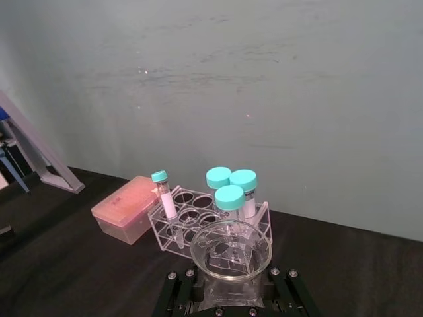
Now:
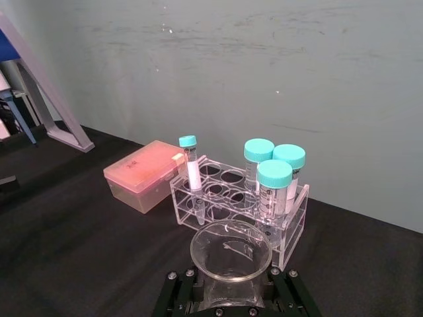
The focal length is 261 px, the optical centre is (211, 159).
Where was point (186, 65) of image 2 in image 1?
[164, 100]
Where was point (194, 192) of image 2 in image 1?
[170, 220]
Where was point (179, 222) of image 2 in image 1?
[162, 249]
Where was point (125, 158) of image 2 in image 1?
[111, 196]
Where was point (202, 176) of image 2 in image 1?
[177, 205]
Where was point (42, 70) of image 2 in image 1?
[30, 125]
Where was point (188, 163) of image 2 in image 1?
[161, 195]
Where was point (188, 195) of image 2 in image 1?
[166, 224]
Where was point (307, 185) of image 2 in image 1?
[266, 202]
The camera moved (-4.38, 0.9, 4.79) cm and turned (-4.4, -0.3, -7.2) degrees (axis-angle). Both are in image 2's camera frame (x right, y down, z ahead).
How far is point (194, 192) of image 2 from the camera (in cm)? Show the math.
In image 1: (170, 220)
Lens distortion: small
Corrected for the turn = (170, 220) rotated by (4.4, 0.3, 7.2) degrees = (166, 194)
Disparity in x = 166 - 194 = -28 px
Pixels from centre = 166 - 211 = -45 px
Depth = (focal length × move right - pixels from centre × move ahead) / disparity = (261 × (-4.38) - (-45) × 4.79) / (-28) = (-1143.18 - (-215.55)) / (-28) = -927.63 / (-28) = 33.1 cm
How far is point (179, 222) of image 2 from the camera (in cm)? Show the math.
In image 1: (162, 249)
Lens distortion: small
Corrected for the turn = (162, 249) rotated by (4.4, 0.3, 7.2) degrees = (155, 221)
Disparity in x = 155 - 179 = -24 px
Pixels from centre = 155 - 211 = -56 px
Depth = (focal length × move right - pixels from centre × move ahead) / disparity = (261 × (-4.38) - (-56) × 4.79) / (-24) = (-1143.18 - (-268.24)) / (-24) = -874.94 / (-24) = 36.5 cm
